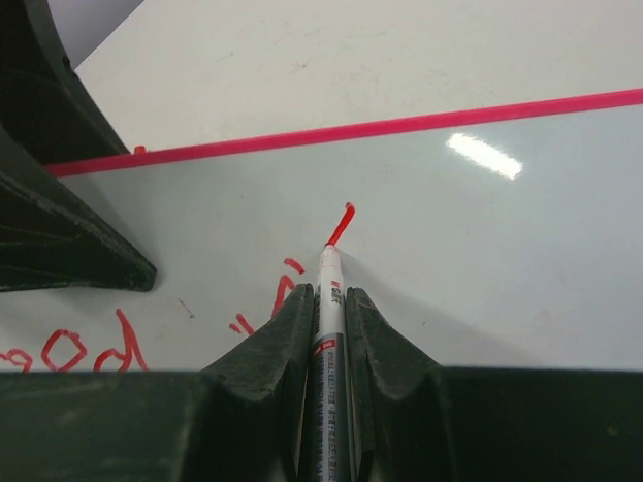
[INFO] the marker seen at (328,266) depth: 0.158 metres.
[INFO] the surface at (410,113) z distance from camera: 0.404 metres.
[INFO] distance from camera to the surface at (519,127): 0.165 metres.
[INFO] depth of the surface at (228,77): 0.489 metres.
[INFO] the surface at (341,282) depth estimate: 0.148 metres.
